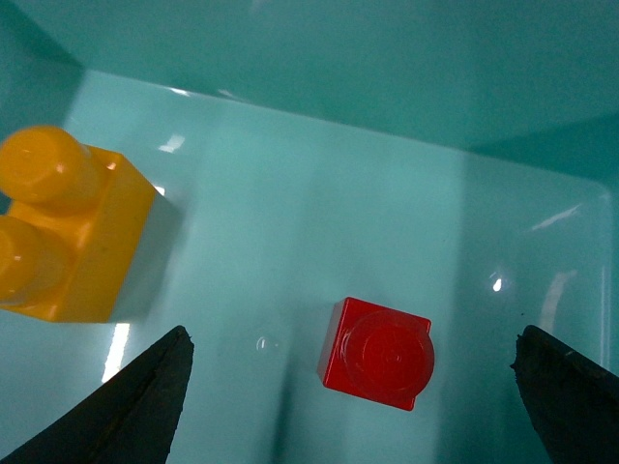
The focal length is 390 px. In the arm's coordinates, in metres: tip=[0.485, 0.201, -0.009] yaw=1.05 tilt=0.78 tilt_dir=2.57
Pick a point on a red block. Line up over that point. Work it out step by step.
Red block: pixel (380, 353)
Where the gripper would land: (339, 331)
Gap right in the image ~ 0.011 m
Gap up in the image ~ -0.007 m
Image right, in the arm's axes = (cos(yaw), sin(yaw)) = (cos(1.05), sin(1.05)) = (0.498, 0.867)
Image up, in the arm's axes = (-sin(yaw), cos(yaw)) = (-0.867, 0.498)
Move = gap right * image right + gap up * image up = 0.011 * (0.498, 0.867) + (-0.007) * (-0.867, 0.498) = (0.012, 0.006) m
New position = tip + move = (0.485, 0.201) + (0.012, 0.006) = (0.497, 0.207) m
Distance to move = sqrt(0.012**2 + 0.006**2) = 0.013 m
Lined up before the move (within 0.02 m)? 0.013 < 0.02, so yes
